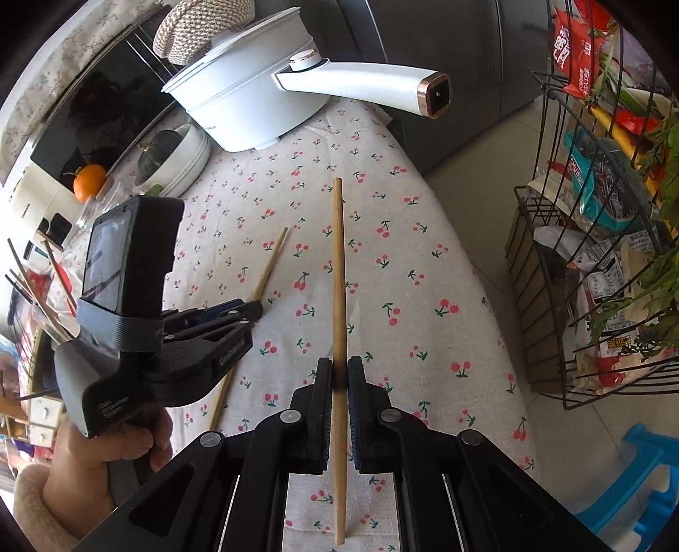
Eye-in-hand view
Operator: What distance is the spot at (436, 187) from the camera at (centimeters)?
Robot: The spot at (436, 187) is at a depth of 55.1 centimeters.
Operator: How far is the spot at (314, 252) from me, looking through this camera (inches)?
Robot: The distance from the camera to the spot at (314, 252) is 9.3 inches.
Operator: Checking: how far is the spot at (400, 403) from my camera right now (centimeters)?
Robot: The spot at (400, 403) is at a depth of 16.5 centimeters.
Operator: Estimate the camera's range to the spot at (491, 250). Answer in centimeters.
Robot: The spot at (491, 250) appears at a camera distance of 46.6 centimeters.
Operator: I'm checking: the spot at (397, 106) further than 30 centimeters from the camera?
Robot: no
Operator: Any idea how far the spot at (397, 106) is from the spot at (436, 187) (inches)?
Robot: Measured in 3D, the distance from the spot at (397, 106) to the spot at (436, 187) is 17.3 inches.
